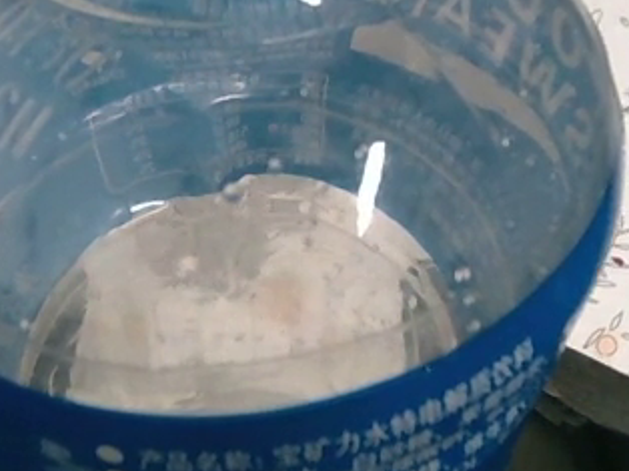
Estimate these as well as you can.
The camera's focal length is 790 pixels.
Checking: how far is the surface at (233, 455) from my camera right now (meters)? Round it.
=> Around 0.05 m.
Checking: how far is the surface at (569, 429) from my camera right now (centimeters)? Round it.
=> 8 cm, roughly.
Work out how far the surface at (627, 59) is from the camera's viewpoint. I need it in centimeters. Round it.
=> I'd estimate 30 cm.
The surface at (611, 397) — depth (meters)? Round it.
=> Depth: 0.09 m.
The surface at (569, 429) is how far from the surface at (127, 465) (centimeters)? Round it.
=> They're about 5 cm apart.
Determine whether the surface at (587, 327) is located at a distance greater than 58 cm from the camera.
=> No
